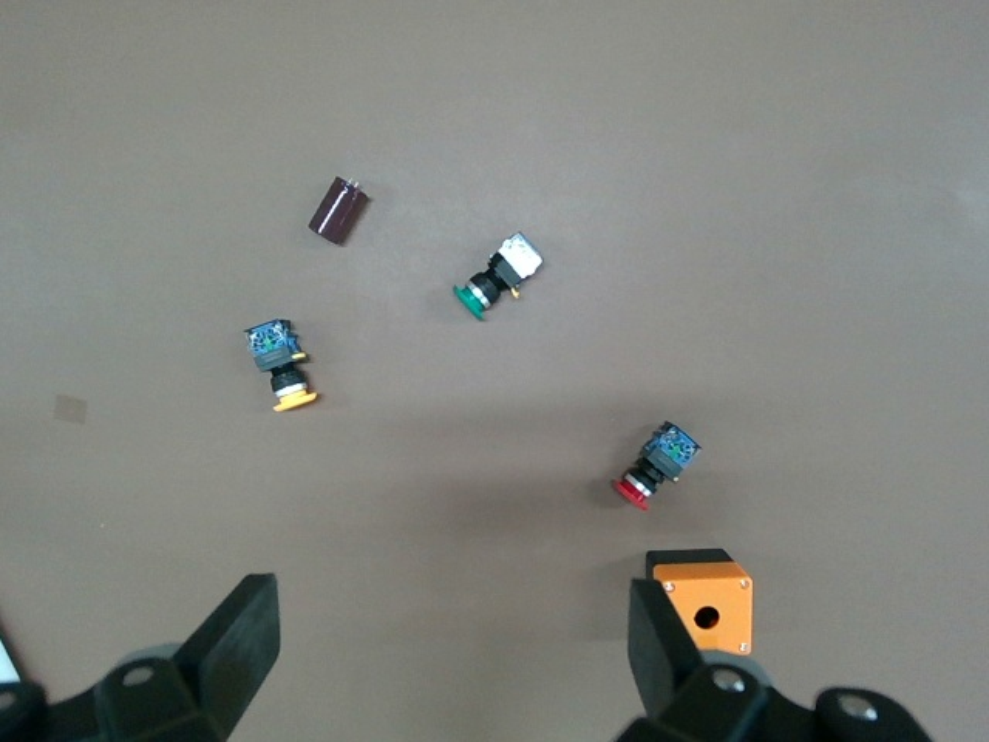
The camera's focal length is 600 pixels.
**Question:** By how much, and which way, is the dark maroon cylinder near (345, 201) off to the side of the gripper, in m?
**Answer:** 0.117 left

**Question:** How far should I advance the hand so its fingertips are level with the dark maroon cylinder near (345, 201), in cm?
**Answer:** 37.3

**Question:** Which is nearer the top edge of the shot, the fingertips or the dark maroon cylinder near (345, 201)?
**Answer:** the dark maroon cylinder near (345, 201)

